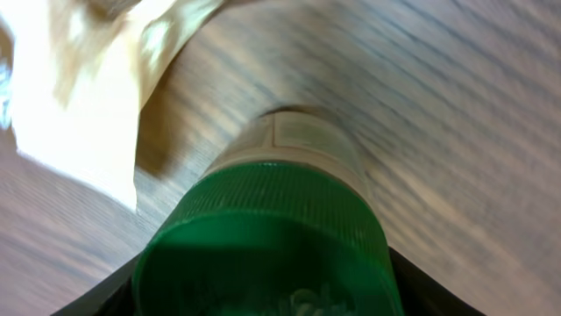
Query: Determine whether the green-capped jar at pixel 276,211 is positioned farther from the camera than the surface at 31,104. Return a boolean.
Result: False
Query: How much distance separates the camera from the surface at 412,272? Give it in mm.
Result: 74 millimetres.
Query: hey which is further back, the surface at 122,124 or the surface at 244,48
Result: The surface at 244,48.
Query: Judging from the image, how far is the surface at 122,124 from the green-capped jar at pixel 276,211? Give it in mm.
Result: 86 millimetres.
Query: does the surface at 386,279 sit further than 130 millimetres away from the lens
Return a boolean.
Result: False
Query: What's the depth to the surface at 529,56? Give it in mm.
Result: 123 millimetres.
